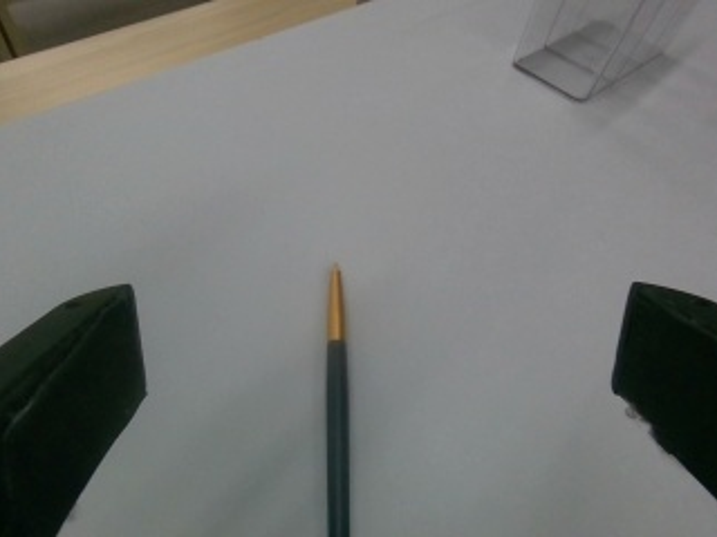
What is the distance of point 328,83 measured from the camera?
0.309 metres

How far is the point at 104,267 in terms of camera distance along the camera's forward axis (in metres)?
0.202

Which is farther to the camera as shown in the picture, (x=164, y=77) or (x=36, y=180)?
(x=164, y=77)

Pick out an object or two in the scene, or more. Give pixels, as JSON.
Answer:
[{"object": "clear divided container", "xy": [594, 43]}]

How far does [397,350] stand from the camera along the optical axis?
0.644 feet

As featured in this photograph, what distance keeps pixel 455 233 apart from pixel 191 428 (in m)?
0.148

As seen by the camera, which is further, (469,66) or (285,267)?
(469,66)

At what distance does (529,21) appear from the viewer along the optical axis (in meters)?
0.320

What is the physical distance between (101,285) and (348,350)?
106 mm

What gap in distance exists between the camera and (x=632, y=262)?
0.243 metres

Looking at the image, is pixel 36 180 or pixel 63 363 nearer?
pixel 63 363

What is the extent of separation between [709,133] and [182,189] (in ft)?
1.068

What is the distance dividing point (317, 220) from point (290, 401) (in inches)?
3.63

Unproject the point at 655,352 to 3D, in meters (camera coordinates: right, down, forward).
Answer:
(0.043, 0.012, 0.072)

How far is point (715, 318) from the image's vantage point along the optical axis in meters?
0.068

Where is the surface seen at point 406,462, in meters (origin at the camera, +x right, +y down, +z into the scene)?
(0.016, 0.067, 0.169)

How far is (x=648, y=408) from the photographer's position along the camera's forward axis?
0.074m

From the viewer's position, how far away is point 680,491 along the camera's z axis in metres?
0.177
